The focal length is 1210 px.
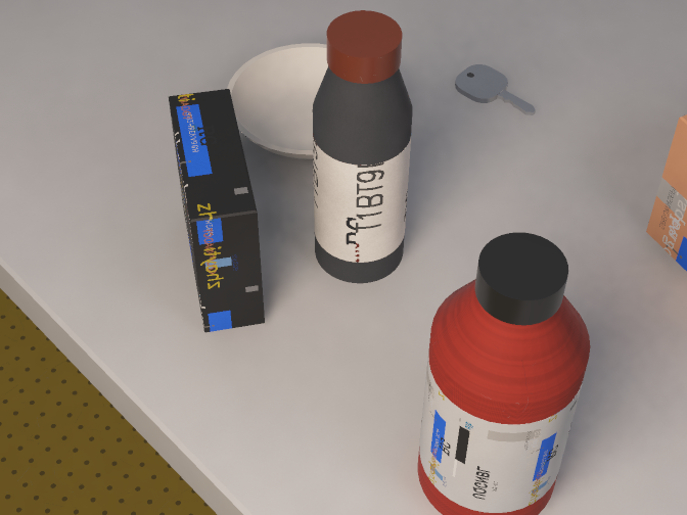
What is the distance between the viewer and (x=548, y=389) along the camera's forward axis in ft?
1.348

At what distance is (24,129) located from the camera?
629 mm

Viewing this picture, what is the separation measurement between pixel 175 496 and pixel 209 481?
101.0 centimetres

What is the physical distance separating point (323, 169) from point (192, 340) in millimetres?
98

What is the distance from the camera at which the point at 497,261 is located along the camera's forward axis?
1.314 ft

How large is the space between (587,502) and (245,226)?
0.178 m

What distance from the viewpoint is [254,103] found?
632 mm

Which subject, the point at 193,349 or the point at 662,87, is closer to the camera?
the point at 193,349

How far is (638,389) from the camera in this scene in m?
0.523

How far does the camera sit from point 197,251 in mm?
501

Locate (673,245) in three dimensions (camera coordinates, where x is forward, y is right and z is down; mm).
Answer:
(569, 156, -6)

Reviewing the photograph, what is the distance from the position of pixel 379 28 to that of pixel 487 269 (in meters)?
0.131

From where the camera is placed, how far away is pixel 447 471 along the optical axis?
45.8 centimetres

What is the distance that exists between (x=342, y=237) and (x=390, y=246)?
0.078 ft

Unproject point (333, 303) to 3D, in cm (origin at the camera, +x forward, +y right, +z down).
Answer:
(55.4, -0.4, 2.1)

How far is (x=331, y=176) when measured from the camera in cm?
51.5

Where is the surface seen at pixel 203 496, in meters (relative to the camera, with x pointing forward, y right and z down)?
(0.514, -0.059, 0.101)

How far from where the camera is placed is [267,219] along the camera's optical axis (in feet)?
1.931

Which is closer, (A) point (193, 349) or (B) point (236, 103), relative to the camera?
(A) point (193, 349)

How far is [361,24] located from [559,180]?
17.0 cm
